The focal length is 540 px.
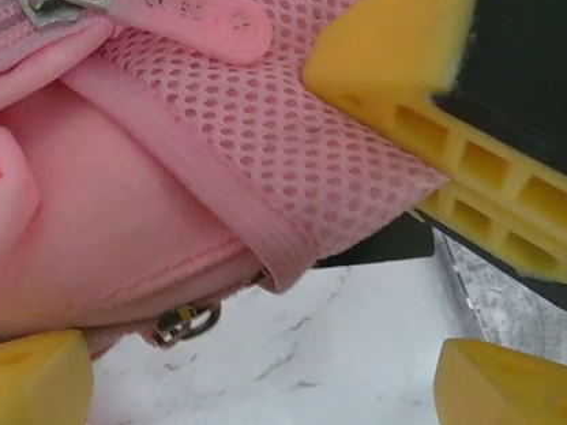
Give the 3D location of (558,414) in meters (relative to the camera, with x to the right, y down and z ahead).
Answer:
(0.035, 0.026, 0.069)

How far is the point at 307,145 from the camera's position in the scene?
0.090 m

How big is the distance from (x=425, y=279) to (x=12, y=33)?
0.185 meters

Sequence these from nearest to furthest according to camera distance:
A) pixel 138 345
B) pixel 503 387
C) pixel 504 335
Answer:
1. pixel 503 387
2. pixel 138 345
3. pixel 504 335

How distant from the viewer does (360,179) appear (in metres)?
0.089

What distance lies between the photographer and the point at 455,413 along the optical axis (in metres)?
0.092

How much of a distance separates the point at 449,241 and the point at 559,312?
0.242 feet

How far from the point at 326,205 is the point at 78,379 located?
0.052m

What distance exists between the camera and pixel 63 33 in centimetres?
8.4

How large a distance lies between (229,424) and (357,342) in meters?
0.058

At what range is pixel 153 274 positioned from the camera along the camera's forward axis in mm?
89

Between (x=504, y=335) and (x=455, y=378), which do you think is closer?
(x=455, y=378)

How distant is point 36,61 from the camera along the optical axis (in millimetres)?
83

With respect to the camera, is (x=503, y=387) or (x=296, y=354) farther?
(x=296, y=354)

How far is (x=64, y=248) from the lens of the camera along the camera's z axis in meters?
0.084

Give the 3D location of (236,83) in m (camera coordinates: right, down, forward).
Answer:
(-0.008, -0.022, 0.092)

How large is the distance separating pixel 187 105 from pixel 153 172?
0.013m

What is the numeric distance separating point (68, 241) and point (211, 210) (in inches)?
0.92

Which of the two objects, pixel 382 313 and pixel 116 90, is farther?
pixel 382 313

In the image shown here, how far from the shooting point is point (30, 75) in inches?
3.27

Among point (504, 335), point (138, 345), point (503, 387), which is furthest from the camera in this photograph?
point (504, 335)

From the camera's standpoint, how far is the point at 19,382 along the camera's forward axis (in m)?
0.072

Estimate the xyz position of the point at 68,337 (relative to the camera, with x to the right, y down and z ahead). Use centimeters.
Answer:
(-3.6, 2.1, 8.7)
